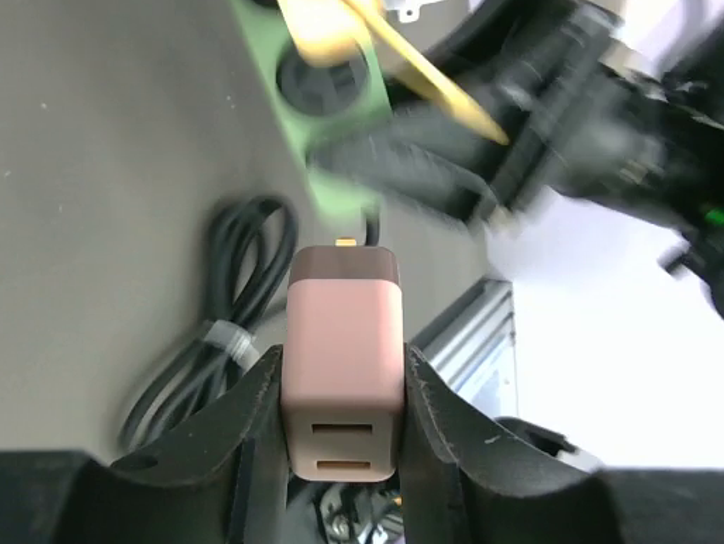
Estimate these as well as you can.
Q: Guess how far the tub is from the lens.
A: not in frame
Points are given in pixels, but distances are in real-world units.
Q: Measure the straight-line distance from the spot at pixel (550, 386) to the spot at pixel (599, 540).
A: around 29.8 inches
Q: What's the range from the camera to the pink plug?
A: around 4.4 inches
